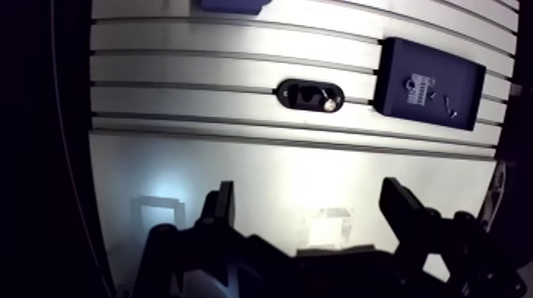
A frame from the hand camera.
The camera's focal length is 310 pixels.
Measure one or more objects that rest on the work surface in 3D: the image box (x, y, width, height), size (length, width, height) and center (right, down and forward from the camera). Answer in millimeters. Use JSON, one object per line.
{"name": "black oval plastic part", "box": [274, 79, 71, 34], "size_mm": [106, 43, 25], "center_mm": [67, -78, 445]}
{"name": "dark blue tray", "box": [373, 38, 112, 93], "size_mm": [229, 130, 33], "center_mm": [289, -106, 453]}

